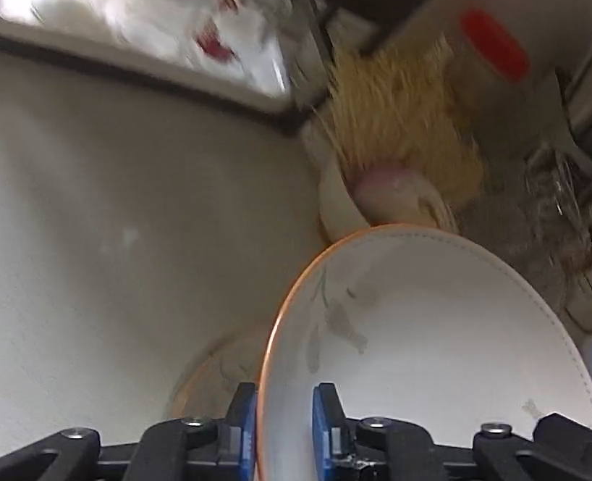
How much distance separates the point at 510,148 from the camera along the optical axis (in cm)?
60.7

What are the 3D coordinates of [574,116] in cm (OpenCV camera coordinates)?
(34.2, -15.5, 59.5)

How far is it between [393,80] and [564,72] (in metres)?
0.365

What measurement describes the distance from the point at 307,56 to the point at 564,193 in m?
0.275

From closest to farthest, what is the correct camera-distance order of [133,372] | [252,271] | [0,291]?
[0,291], [133,372], [252,271]

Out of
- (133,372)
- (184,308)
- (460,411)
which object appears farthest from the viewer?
(184,308)

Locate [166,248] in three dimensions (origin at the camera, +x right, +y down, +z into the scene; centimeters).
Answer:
(-8.3, 0.5, 34.1)

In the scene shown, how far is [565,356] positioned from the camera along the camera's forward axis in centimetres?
21.7

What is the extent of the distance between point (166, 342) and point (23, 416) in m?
0.098

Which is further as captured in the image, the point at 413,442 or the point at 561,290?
the point at 561,290

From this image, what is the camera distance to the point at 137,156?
36.4 centimetres

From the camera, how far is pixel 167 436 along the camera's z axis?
96mm

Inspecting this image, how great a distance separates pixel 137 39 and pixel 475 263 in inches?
13.01

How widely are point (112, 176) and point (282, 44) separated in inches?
9.62

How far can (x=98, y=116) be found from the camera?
36.1 cm

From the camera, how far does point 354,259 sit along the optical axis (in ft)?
0.626

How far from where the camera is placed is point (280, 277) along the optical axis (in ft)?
1.280

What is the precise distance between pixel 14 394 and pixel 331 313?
0.555 feet

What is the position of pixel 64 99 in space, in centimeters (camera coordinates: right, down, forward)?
(-16.2, -10.1, 34.9)

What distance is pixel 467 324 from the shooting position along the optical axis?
0.702 ft

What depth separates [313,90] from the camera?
1.504 feet

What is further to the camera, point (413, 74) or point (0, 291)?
point (413, 74)
